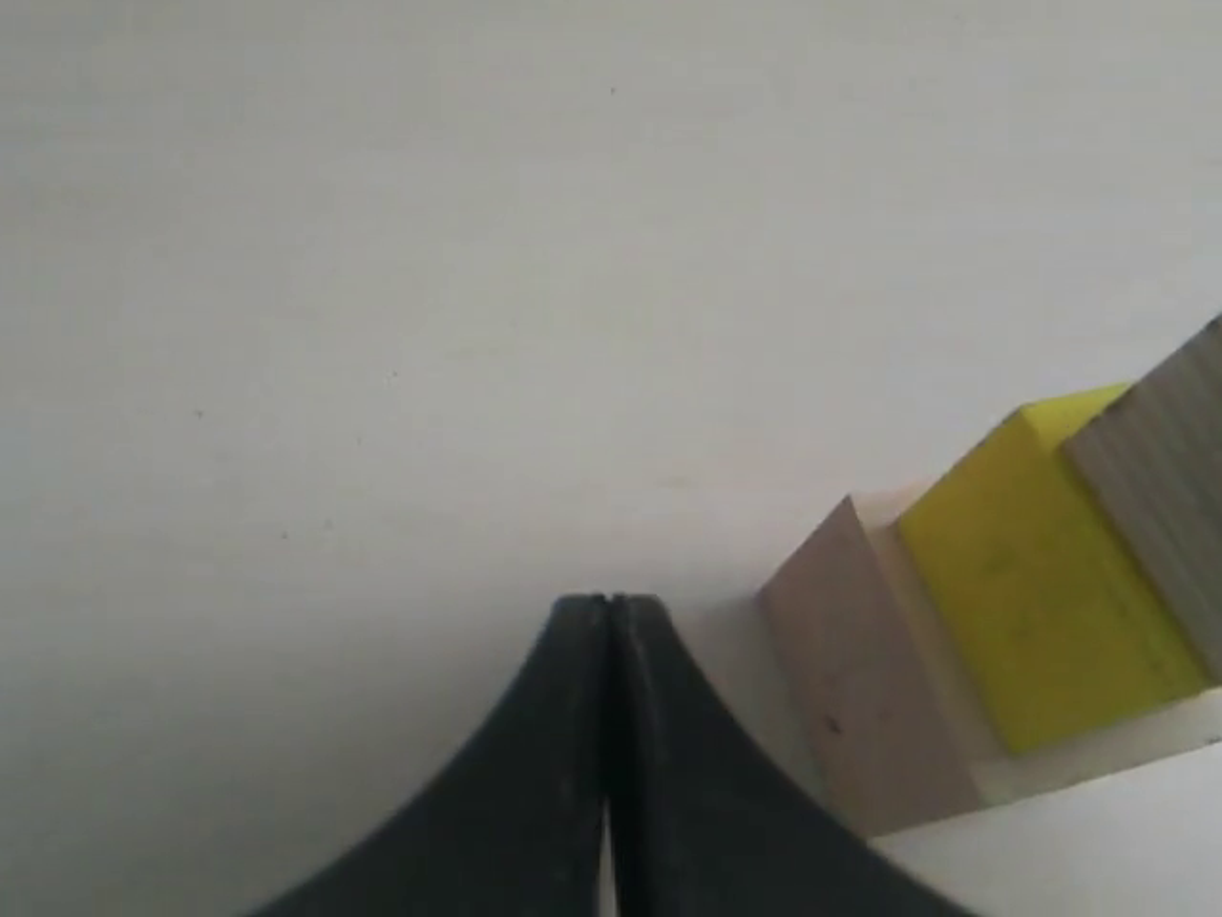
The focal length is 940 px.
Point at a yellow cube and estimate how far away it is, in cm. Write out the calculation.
Pixel: (1072, 644)
Endpoints: (1002, 422), (1088, 729)
Size in the image = sqrt((1088 - 1002)^2 + (729 - 422)^2) = 319 px
Physical size: about 6.4 cm
Distance from the camera = focal length * physical size / size in the image = 940 * 6.4 / 319 = 18.9 cm
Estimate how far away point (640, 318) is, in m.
0.356
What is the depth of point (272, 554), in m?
0.286
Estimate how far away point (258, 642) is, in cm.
27.3
